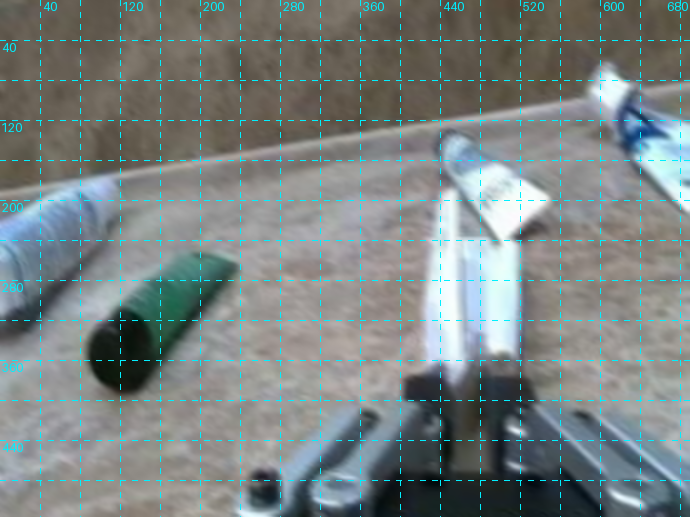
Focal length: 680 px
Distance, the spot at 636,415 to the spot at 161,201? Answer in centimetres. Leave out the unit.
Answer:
39.2
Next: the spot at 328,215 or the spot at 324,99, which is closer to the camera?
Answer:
spot at 328,215
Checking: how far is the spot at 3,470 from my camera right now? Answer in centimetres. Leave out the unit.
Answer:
31.4
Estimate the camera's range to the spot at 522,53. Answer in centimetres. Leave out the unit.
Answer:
51.4
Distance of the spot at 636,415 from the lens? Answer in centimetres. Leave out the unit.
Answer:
24.5
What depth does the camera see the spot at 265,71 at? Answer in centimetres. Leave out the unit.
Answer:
55.6
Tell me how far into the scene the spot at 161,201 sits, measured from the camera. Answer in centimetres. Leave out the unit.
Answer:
54.0
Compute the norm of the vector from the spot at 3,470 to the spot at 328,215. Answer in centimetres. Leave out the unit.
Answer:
20.8
